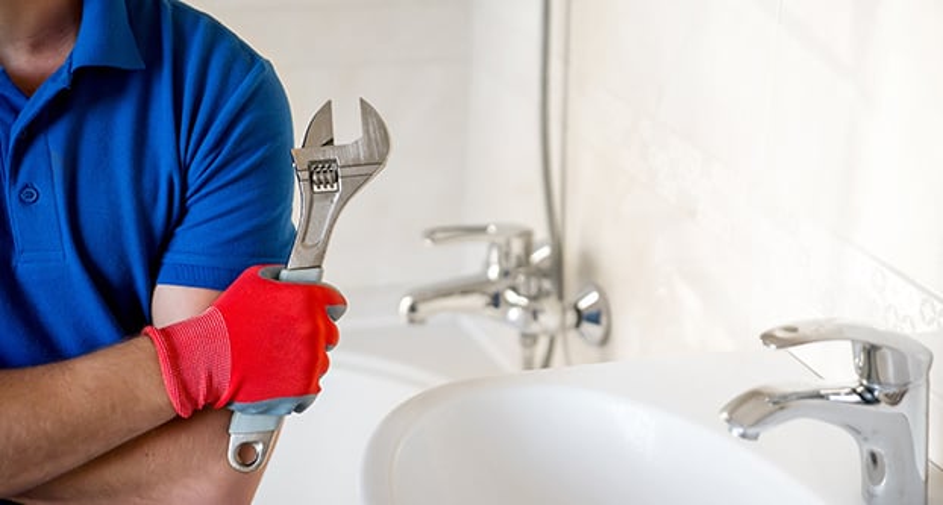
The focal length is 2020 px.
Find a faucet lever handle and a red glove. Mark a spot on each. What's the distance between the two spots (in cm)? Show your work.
Faucet lever handle: pixel (866, 349), depth ~ 151.3 cm
Red glove: pixel (250, 343), depth ~ 156.9 cm
Offset across the image ~ 46.8 cm
Depth offset = 156.9 - 151.3 = 5.6 cm
Distance = sqrt(offset across the image**2 + depth offset**2) = sqrt(46.8**2 + 5.6**2) = 47.1 cm
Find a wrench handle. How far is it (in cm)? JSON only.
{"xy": [261, 423], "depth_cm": 160.0}
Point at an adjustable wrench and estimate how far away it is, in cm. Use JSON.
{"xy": [310, 250], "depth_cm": 153.9}
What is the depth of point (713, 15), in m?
1.895
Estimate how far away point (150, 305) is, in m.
1.719
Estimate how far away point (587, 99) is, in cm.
225.7
